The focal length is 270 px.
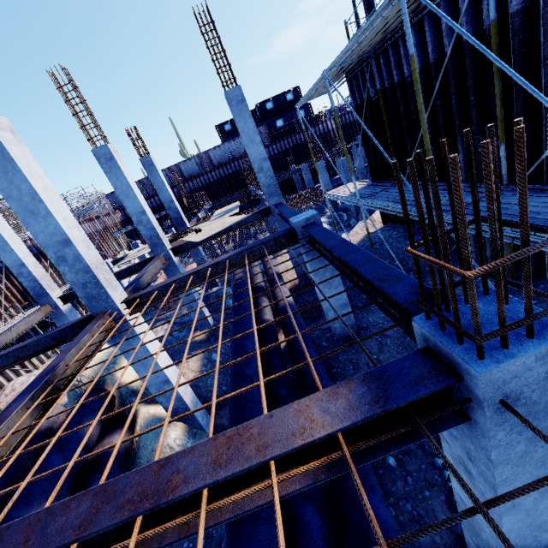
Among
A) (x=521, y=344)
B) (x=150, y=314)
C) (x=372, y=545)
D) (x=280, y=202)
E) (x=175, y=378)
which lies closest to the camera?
(x=521, y=344)

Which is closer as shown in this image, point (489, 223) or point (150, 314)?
point (489, 223)

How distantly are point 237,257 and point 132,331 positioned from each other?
3050mm

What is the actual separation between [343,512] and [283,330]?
4.64 metres

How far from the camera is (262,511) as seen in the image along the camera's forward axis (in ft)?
10.9

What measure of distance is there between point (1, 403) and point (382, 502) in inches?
648

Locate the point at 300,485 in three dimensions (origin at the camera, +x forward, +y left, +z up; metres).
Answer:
(1.78, -0.18, -1.38)

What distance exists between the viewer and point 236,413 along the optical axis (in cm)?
474

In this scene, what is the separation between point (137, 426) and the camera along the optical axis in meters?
7.69

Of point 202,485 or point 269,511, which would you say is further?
point 269,511

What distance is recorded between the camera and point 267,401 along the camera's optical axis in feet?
18.6

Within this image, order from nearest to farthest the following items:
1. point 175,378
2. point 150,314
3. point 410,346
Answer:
point 410,346 < point 175,378 < point 150,314

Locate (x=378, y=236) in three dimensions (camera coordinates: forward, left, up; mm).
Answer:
(10617, -4031, 1443)

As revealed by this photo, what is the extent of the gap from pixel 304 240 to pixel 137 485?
521 cm

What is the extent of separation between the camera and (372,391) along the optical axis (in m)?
1.77

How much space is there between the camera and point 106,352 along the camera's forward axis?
29.5 ft

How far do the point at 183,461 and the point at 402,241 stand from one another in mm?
9455

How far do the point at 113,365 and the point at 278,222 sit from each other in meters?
7.65

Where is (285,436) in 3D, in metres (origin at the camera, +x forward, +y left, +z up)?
(1.73, -0.07, -1.02)

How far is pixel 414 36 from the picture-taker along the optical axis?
21.4 feet

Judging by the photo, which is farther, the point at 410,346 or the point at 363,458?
the point at 410,346

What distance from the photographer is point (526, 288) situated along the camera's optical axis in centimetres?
140

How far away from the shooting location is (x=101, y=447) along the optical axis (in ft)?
23.1
